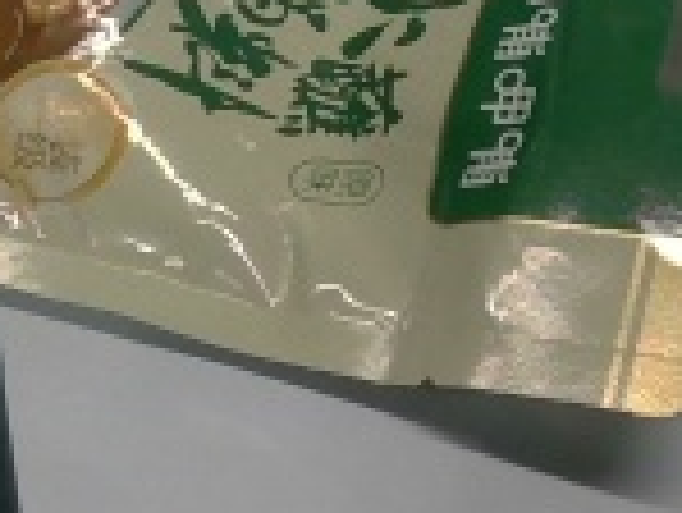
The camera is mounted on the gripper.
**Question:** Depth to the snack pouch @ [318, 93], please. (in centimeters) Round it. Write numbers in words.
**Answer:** Nineteen centimetres.

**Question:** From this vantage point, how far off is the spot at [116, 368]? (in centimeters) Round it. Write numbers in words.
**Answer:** Seventeen centimetres.

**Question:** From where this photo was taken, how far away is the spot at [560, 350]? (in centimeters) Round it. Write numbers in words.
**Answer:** Thirteen centimetres.

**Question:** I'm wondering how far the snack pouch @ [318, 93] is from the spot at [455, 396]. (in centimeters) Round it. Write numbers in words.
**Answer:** Six centimetres.

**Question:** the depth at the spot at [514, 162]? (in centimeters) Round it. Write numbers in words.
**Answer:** Fifteen centimetres.

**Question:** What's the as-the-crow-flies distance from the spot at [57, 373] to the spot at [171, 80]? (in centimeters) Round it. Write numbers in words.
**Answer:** Six centimetres.

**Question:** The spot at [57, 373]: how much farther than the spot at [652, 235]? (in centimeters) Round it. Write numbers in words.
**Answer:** Four centimetres.

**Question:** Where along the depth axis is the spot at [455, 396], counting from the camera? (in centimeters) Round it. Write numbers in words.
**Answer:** Sixteen centimetres.

